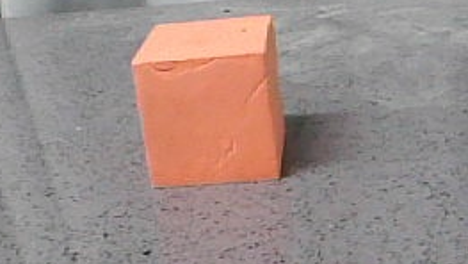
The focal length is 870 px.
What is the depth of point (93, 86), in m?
0.556
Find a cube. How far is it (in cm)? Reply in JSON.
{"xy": [207, 84], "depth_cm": 38.4}
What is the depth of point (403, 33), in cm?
59.1
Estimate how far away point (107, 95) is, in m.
0.535
